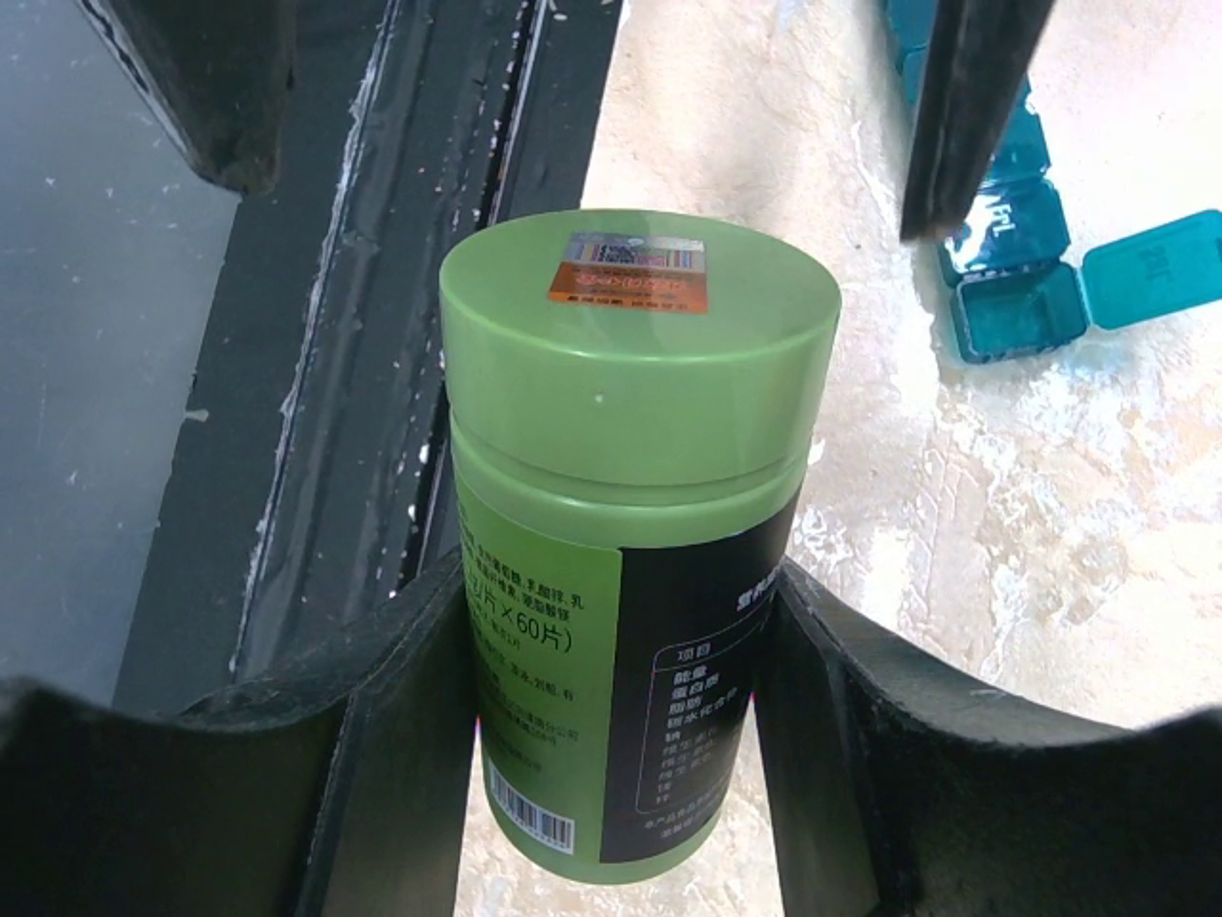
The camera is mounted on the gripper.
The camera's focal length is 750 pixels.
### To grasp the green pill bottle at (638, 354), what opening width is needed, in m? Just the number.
0.044

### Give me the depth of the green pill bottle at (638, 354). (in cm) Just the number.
7.5

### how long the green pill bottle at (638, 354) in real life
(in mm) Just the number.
113

